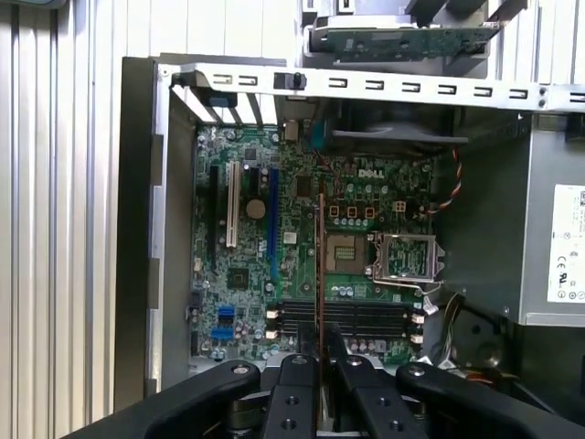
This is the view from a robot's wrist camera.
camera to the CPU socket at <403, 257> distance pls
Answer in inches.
14.9 in.
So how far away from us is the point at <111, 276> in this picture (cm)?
39.0 cm.
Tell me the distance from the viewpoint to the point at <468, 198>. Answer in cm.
31.1 cm.
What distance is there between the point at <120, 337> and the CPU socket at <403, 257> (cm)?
27.4 cm.
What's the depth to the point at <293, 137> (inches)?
13.7 in.
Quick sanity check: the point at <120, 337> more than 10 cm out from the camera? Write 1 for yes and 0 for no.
1
